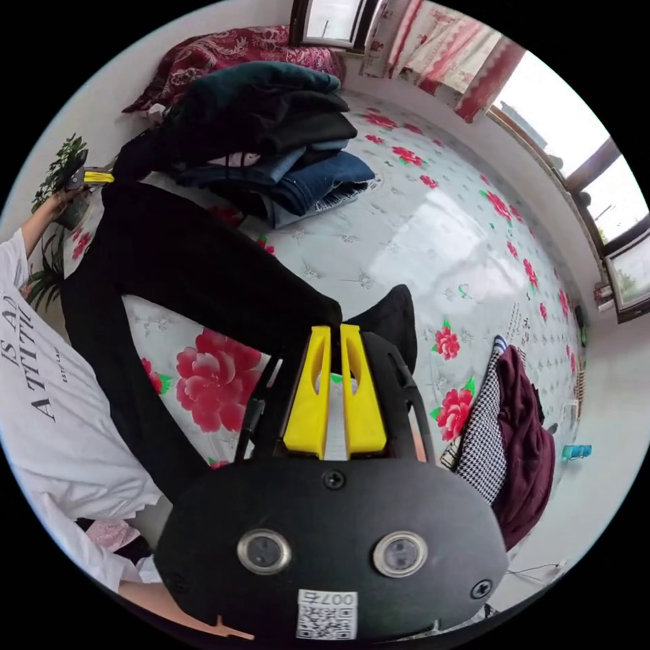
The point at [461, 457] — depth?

Approximately 12.8 in

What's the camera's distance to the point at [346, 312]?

Approximately 16.2 in

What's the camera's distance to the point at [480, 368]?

Approximately 16.9 in

